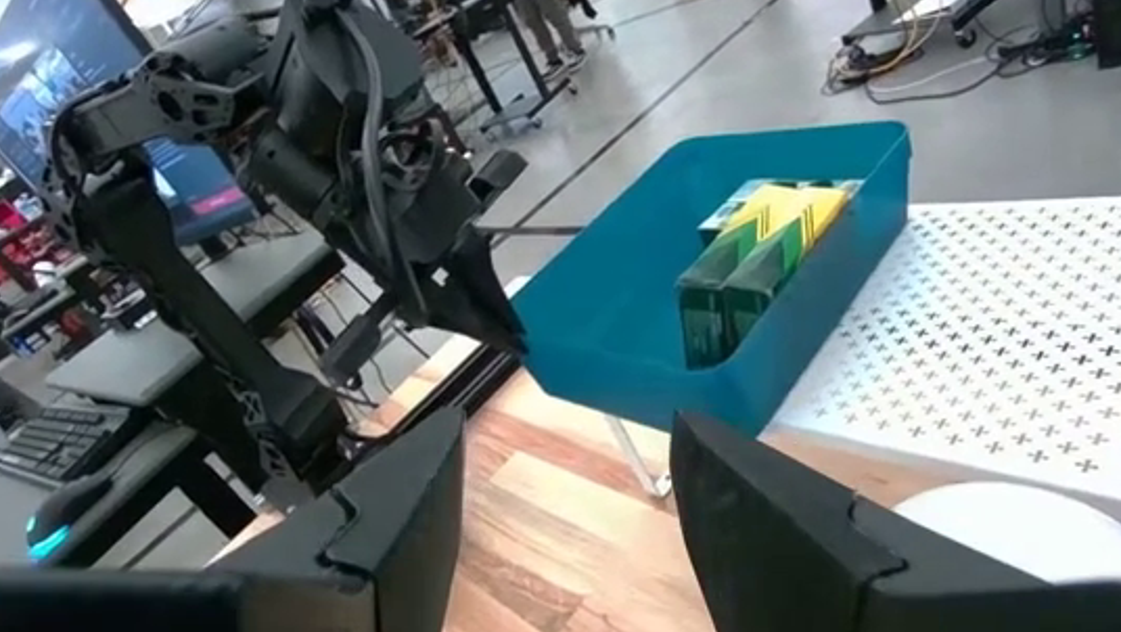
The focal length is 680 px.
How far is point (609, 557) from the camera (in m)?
0.538
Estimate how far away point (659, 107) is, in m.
4.355
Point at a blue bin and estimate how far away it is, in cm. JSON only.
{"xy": [595, 304], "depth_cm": 52.3}
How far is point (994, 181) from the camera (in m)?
2.294
